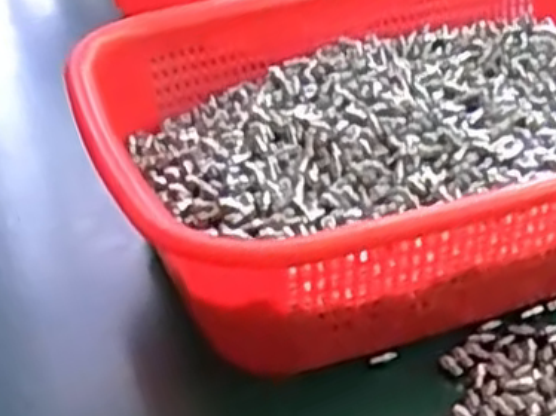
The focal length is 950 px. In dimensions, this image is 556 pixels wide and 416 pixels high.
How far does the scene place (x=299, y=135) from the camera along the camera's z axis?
0.400 m

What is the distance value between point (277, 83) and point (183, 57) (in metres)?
0.047

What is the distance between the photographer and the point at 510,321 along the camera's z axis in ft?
1.154

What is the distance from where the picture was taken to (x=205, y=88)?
1.530ft

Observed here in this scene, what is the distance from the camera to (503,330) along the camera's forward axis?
34.9cm

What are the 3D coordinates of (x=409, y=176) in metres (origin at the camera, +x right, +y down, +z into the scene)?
(0.053, -0.013, 0.382)

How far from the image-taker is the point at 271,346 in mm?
330

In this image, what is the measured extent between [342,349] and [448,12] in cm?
23.1

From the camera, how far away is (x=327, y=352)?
332 mm

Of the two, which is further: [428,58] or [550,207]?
[428,58]

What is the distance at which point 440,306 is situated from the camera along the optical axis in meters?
0.337

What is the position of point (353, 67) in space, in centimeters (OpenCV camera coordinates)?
(3.5, -6.5, 44.6)

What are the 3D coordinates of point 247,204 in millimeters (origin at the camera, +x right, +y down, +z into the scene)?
(-11, -1, 353)

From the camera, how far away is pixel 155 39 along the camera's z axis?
0.439m

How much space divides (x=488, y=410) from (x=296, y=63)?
0.204m

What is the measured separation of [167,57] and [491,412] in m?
0.226

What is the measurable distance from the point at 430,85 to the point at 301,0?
0.264 ft

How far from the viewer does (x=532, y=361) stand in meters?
0.333

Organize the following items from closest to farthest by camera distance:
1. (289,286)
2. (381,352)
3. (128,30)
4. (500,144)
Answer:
1. (289,286)
2. (381,352)
3. (500,144)
4. (128,30)

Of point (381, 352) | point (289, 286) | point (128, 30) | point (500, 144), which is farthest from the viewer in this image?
point (128, 30)

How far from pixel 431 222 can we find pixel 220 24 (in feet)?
0.644

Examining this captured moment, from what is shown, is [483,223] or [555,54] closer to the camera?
[483,223]
